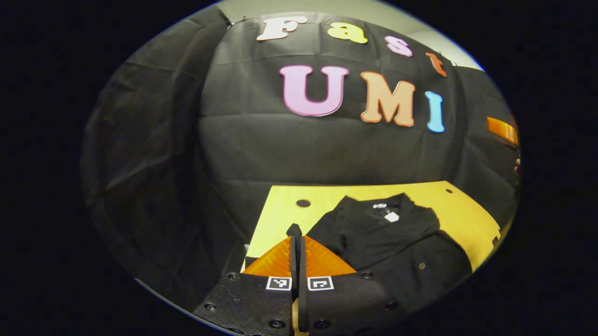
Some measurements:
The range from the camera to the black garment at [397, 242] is 26.1 centimeters.
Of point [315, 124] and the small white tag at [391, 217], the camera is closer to the small white tag at [391, 217].
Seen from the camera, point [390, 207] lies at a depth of 44.4 centimeters.
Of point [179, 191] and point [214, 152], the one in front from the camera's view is point [179, 191].
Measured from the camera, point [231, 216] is 82.4 centimeters away.
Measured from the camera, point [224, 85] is 53.9 centimeters away.
